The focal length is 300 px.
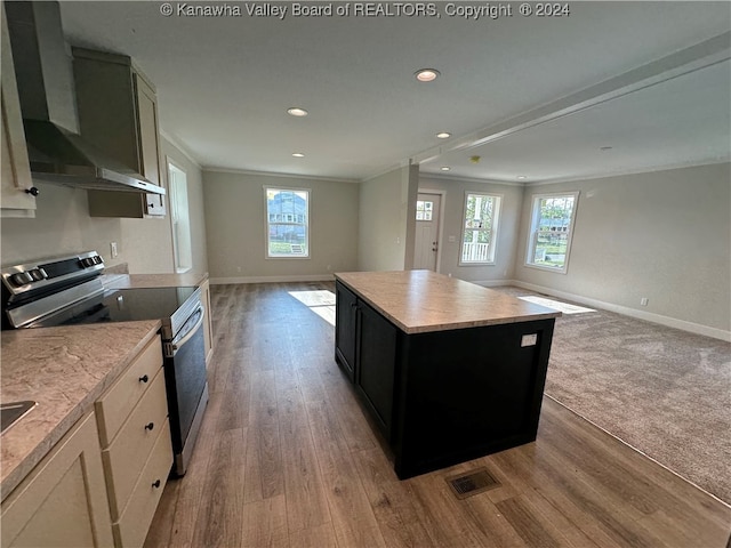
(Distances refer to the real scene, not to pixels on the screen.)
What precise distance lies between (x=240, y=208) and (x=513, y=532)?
6389 mm

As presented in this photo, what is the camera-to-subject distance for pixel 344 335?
2.68 m

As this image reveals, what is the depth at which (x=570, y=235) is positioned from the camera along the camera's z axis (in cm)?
597

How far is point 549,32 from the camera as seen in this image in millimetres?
1596

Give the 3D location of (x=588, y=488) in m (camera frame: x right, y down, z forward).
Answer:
(1.23, 1.18, 1.65)

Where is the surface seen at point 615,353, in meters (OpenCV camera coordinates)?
(2.84, 0.90, 3.41)

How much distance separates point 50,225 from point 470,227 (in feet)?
21.8

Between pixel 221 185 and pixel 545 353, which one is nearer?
pixel 545 353

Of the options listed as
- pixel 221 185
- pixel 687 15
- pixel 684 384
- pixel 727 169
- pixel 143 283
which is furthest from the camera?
pixel 221 185

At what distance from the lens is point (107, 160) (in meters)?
1.65

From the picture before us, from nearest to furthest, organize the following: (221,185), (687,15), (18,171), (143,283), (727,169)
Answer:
(18,171) → (687,15) → (143,283) → (727,169) → (221,185)

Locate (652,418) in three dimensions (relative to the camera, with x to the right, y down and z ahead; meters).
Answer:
(2.16, 1.08, 2.25)

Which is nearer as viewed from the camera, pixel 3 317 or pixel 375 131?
pixel 3 317

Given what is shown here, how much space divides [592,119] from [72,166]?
3.80m

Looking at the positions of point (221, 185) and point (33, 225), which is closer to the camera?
point (33, 225)

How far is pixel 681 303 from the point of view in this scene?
4.39m

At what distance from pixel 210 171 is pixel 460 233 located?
17.6 ft

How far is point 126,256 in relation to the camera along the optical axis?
255 cm

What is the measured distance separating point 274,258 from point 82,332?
18.0ft

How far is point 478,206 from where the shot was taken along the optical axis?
6.79 m

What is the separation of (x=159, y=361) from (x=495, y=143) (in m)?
3.89

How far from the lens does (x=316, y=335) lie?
369 centimetres

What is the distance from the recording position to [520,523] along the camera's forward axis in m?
1.44
